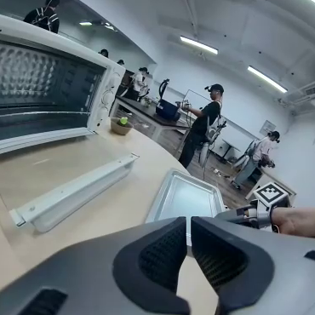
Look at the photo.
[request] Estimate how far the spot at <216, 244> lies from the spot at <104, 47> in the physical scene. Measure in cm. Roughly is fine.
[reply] Somewhere around 539 cm.
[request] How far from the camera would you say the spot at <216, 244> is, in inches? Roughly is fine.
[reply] Around 3 in.
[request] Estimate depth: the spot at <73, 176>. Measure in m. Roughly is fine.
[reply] Maybe 0.29 m.
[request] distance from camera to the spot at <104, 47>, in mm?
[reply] Roughly 3523 mm from the viewpoint.
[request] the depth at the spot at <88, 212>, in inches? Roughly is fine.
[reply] Its depth is about 9 in.
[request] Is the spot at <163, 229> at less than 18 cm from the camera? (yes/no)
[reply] yes
